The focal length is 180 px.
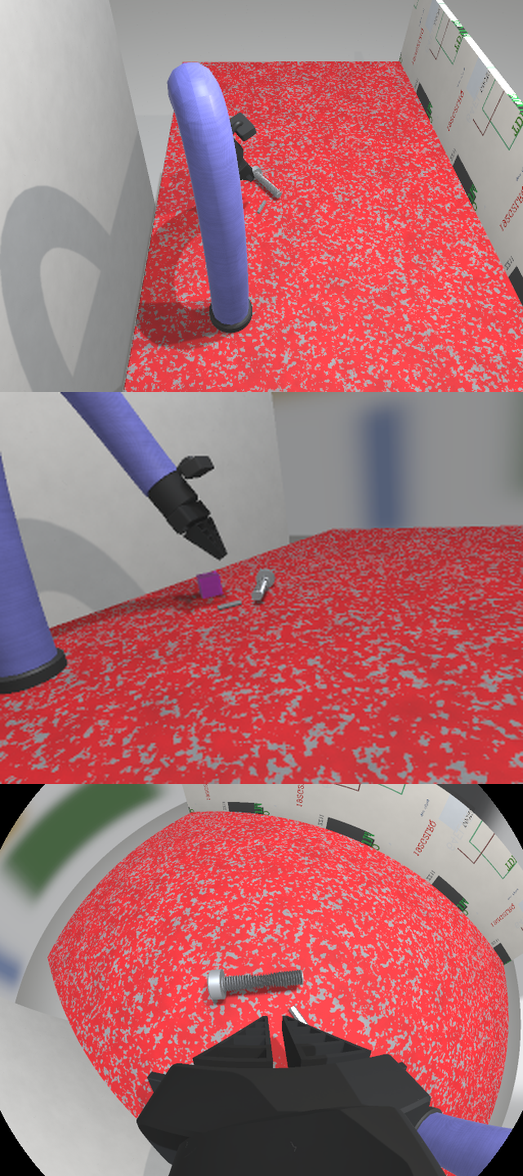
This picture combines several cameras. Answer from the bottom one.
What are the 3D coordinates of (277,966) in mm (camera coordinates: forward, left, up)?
(251, -22, 19)

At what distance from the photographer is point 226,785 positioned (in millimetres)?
366

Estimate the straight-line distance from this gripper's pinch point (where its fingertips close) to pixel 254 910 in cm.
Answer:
20.8

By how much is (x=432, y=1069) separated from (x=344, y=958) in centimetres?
25.5

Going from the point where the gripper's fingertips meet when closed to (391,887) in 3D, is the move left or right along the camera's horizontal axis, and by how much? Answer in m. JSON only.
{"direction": "right", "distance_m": 0.292}

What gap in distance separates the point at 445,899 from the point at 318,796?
1.606 ft

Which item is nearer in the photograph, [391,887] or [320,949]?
[320,949]

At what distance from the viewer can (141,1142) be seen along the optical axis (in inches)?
10.60

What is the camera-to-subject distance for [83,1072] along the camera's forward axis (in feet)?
1.08

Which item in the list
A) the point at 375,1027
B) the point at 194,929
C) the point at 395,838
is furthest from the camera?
the point at 395,838

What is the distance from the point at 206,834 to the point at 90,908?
1.374 ft

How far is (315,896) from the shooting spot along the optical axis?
29.5 cm

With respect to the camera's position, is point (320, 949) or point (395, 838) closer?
point (320, 949)

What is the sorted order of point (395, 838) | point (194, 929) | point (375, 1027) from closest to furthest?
point (375, 1027), point (194, 929), point (395, 838)

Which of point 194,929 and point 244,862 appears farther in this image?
point 244,862

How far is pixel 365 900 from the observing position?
29.3 centimetres

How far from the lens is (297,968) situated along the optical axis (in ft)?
0.82

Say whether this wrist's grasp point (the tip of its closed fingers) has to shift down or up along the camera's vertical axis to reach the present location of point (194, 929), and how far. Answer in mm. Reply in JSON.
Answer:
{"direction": "up", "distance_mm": 118}

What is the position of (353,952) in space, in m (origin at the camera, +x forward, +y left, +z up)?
(0.255, -0.143, 0.044)

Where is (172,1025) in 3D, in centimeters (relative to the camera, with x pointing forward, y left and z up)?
(22.8, 12.5, -6.3)

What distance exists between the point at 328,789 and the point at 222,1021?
62.7cm

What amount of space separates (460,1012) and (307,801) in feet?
2.21

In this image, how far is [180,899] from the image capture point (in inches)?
12.09

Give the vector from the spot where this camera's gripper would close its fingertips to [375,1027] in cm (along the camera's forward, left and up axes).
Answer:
(7.2, -15.0, -3.3)

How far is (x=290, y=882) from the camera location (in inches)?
12.17

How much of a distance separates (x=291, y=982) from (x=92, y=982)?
1.251ft

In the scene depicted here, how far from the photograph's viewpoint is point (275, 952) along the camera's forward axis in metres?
0.26
